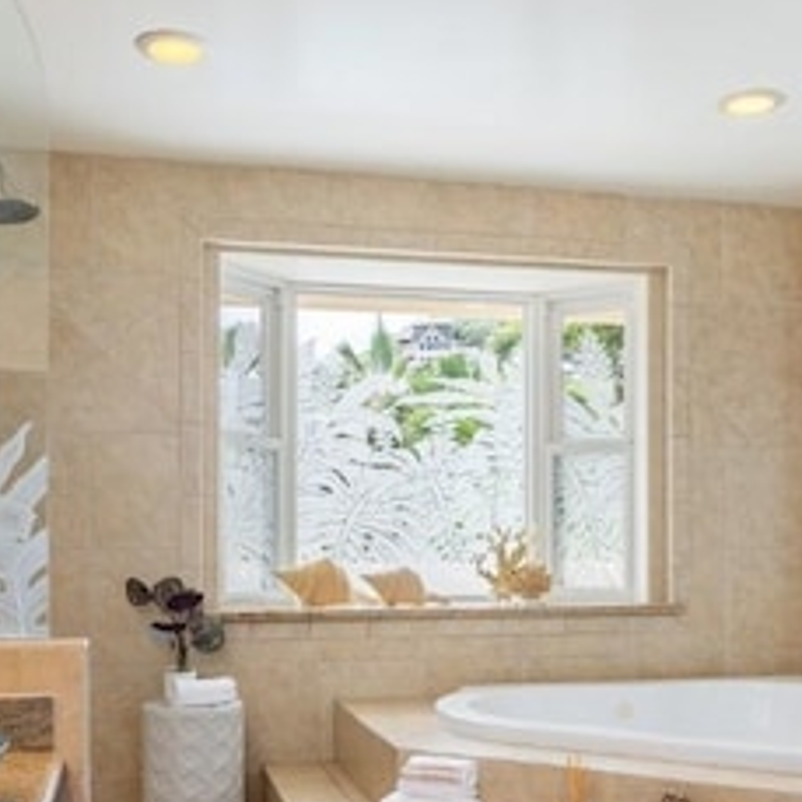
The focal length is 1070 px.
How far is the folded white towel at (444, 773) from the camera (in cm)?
288.1
